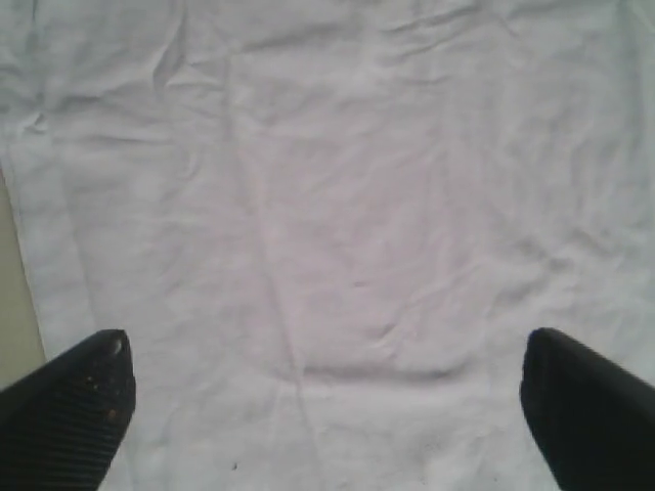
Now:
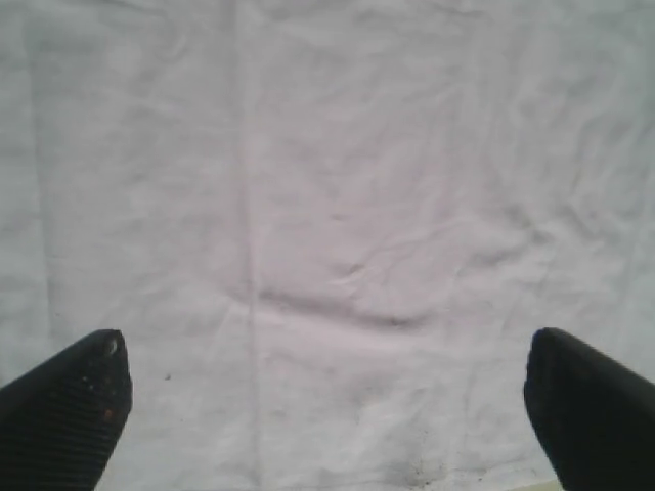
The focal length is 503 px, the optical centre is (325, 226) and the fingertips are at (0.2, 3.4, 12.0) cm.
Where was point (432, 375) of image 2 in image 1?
[487, 421]
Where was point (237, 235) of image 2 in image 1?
[272, 319]
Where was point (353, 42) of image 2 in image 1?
[341, 128]
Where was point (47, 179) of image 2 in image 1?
[96, 302]
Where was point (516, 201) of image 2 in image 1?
[525, 235]
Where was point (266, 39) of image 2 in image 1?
[266, 143]
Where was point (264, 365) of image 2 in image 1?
[322, 440]
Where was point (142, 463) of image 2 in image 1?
out of view
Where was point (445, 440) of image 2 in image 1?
[517, 484]
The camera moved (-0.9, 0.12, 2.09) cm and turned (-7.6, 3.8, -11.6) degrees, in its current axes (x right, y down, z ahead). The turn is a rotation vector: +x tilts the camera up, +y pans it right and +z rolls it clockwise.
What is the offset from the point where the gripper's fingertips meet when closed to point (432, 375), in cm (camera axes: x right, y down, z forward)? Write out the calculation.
In image 1: (487, 421)
Lens distortion: small, but the shift is too small to rely on once the turn is undone
Depth by eye ≈ 30.1 cm
Right of the camera = (x − centre x) × depth / focal length = (432 − 325) × 30.1 / 503 = 6.4 cm
Down from the camera = (y − centre y) × depth / focal length = (375 − 226) × 30.1 / 503 = 8.9 cm
From the fingertips = (right, down, depth) − fingertips = (6.4, 8.9, 30.1) − (0.2, 3.4, 12.0) = (6.2, 5.5, 18.1) cm
Between the fingers? no
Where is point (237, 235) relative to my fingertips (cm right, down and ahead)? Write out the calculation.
In image 1: (272, 319)
Lens distortion: small
Corrected for the turn = (272, 319) rotated by (7.6, -3.8, 11.6) degrees = (228, 236)
Parallax in x = 228 − 237 = -9 px, too small to triangulate
Depth by eye ≈ 25.8 cm
Right of the camera = (x − centre x) × depth / focal length = (237 − 325) × 25.8 / 503 = -4.5 cm
Down from the camera = (y − centre y) × depth / focal length = (235 − 226) × 25.8 / 503 = 0.5 cm
From the fingertips = (right, down, depth) − fingertips = (-4.5, 0.5, 25.8) − (0.2, 3.4, 12.0) = (-4.7, -2.9, 13.8) cm
Between the fingers? no
